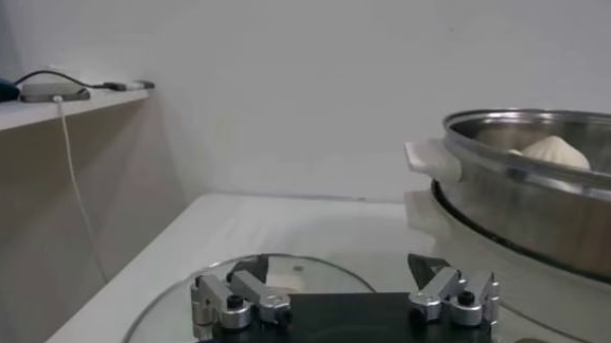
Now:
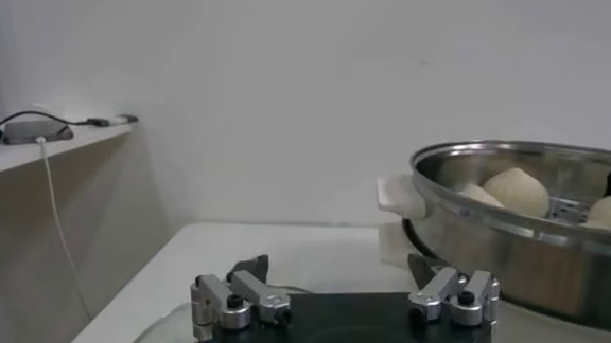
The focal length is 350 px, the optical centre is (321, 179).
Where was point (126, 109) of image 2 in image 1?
[142, 75]
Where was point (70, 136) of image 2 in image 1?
[87, 97]
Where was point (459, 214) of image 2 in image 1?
[499, 172]
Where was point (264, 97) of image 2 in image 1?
[284, 63]
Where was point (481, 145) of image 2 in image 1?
[518, 114]
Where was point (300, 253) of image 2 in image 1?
[317, 224]
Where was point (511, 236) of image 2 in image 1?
[558, 193]
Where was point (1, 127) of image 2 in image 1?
[19, 85]
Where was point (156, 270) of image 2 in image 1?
[172, 235]
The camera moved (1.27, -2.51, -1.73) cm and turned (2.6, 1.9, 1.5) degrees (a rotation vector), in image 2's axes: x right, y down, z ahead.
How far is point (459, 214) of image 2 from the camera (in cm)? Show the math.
In image 1: (499, 172)
Lens distortion: small
Without the rotation = (499, 172) rotated by (-2.6, -1.9, -1.5) degrees = (485, 183)
Parallax in y = 183 − 214 = -31 px
Pixels from centre = 183 − 179 = 4 px
Depth = (focal length × move down − pixels from centre × move ahead) / parallax = (350 × (-2.51) − 4 × (-1.73)) / (-31) = (-878.5 − (-6.92)) / (-31) = -871.58 / (-31) = 28.1 cm
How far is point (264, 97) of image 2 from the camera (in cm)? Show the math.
In image 1: (284, 63)
Lens distortion: small
Without the rotation = (284, 63) rotated by (-2.6, -1.9, -1.5) degrees = (270, 81)
Parallax in y = 81 − 97 = -16 px
Pixels from centre = 81 − 179 = -98 px
Depth = (focal length × move down − pixels from centre × move ahead) / parallax = (350 × (-2.51) − (-98) × (-1.73)) / (-16) = (-878.5 − 169.54) / (-16) = -1048.04 / (-16) = 65.5 cm
